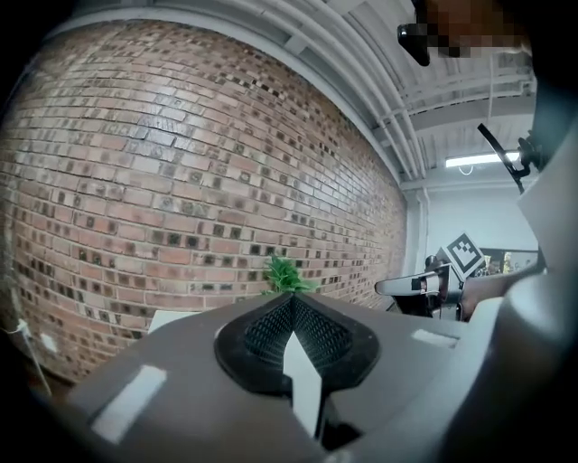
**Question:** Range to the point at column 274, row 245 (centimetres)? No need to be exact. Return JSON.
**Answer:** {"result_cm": 64}

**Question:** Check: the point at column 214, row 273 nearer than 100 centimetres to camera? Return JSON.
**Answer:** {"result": true}

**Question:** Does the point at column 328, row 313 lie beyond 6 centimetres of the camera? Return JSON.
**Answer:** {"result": true}

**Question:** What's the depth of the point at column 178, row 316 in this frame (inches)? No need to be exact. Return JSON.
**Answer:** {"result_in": 14}

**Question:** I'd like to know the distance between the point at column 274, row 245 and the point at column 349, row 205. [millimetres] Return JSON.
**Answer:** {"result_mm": 720}

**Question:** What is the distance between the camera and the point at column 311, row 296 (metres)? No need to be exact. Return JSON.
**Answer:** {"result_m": 0.10}

